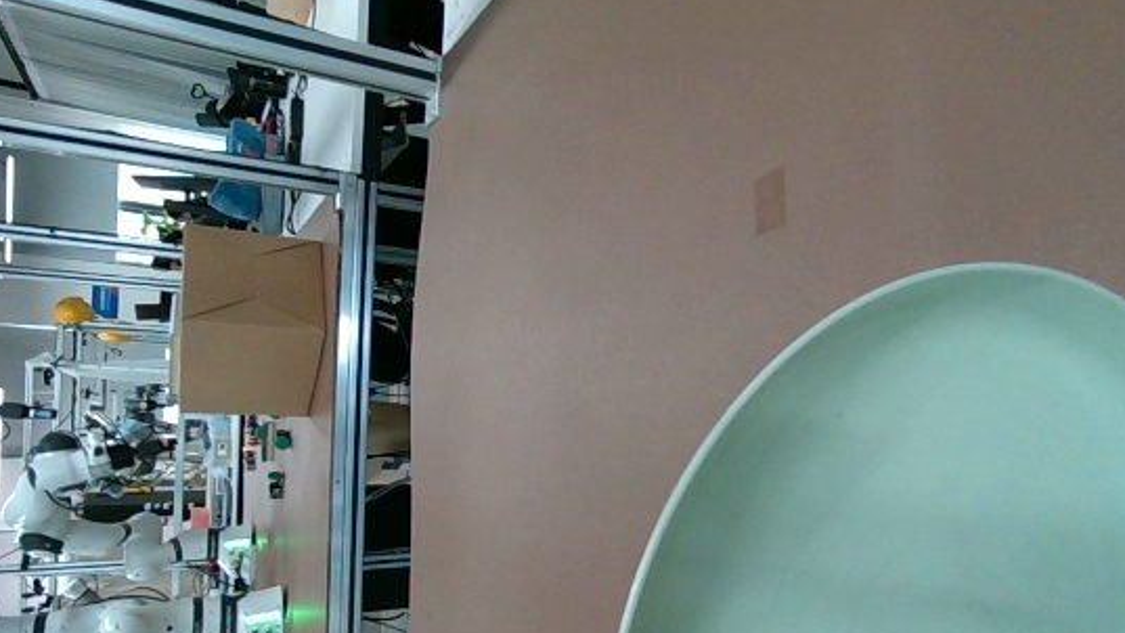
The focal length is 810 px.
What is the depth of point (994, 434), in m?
0.167
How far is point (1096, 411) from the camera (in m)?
0.172
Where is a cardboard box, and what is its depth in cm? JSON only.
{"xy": [254, 304], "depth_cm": 158.7}
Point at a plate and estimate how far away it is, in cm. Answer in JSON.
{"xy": [952, 594], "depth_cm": 17.0}
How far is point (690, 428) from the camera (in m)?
0.450
